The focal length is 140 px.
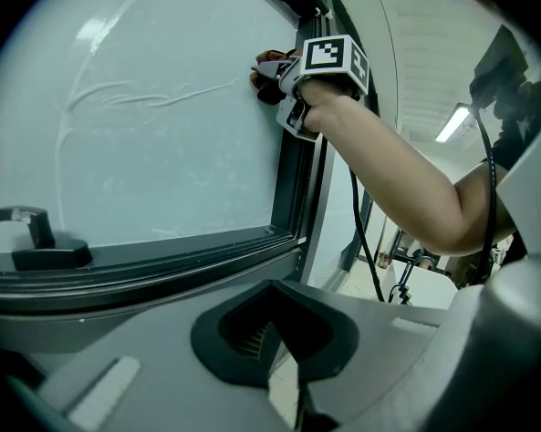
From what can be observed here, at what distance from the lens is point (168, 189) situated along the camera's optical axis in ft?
0.558

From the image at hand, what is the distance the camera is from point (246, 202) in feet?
0.925

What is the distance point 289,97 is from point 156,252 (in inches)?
11.70

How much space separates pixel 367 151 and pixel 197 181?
24.6 centimetres

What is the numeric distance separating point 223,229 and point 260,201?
0.340 feet

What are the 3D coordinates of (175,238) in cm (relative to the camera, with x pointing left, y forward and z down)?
(15.0, 19.3, 3.6)

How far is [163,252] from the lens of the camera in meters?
0.151

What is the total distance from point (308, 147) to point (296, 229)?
184mm

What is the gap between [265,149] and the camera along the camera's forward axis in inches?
11.07

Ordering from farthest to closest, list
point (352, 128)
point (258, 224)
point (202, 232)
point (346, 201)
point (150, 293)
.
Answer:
point (346, 201), point (258, 224), point (202, 232), point (352, 128), point (150, 293)

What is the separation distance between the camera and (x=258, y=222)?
0.321 metres

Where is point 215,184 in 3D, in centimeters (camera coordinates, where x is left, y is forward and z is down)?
(9.3, 22.3, -5.4)

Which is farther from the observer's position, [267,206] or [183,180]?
[267,206]

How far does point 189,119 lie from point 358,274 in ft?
8.648

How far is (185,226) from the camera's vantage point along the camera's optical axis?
0.202m

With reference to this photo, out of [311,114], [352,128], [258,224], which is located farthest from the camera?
[258,224]

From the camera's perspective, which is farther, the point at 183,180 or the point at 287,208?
the point at 287,208

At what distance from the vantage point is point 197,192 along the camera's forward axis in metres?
0.204

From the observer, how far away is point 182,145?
167 millimetres

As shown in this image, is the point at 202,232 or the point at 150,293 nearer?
the point at 150,293

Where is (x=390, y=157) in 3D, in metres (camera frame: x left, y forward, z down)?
(-0.148, 0.131, -0.073)

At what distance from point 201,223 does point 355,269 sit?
104.80 inches

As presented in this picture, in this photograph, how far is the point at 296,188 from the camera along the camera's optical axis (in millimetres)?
298
